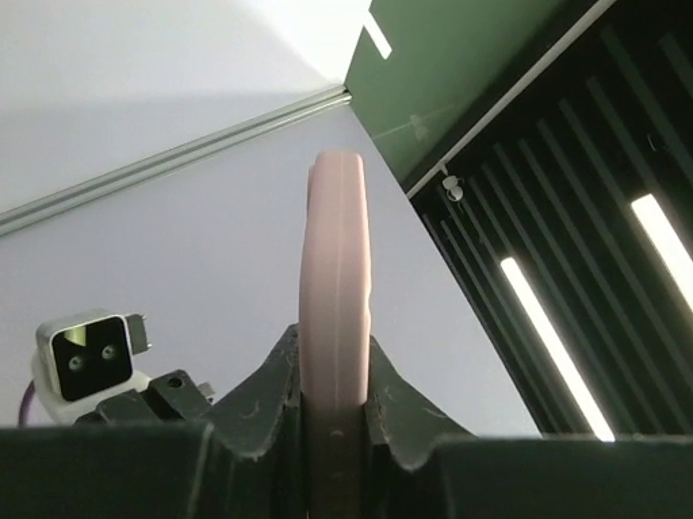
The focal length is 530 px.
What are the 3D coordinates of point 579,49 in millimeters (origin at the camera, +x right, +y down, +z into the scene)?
(855, -771, 1940)

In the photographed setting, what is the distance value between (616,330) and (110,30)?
229.8cm

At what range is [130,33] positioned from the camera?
2.144 feet

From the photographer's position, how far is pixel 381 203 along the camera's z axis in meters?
1.053

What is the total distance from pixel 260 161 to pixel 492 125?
1.623m

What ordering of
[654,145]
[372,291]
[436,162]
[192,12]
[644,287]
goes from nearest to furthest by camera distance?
[192,12] < [372,291] < [654,145] < [644,287] < [436,162]

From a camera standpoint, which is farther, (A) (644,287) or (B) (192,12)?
(A) (644,287)

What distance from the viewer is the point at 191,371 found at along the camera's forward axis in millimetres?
891

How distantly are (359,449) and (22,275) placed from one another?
94.3 centimetres

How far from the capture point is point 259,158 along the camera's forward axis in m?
1.019

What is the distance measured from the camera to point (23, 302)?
85.7 centimetres

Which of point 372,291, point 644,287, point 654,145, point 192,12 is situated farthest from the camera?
point 644,287

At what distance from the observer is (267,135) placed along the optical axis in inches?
40.74

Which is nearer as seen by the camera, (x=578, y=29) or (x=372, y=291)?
(x=372, y=291)

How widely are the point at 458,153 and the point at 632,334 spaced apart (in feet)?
3.695

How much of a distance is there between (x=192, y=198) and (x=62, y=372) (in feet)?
2.379

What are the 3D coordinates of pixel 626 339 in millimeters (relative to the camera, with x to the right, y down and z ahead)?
(1219, 352, 2283)

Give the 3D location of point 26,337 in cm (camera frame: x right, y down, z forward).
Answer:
(-52.0, 12.6, 84.4)

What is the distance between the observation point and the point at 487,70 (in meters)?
2.195

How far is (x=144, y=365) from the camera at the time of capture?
87.5 cm

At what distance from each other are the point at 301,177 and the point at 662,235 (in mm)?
1495

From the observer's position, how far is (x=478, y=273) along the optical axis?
297.3 cm

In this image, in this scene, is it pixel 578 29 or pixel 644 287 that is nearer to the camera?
pixel 578 29
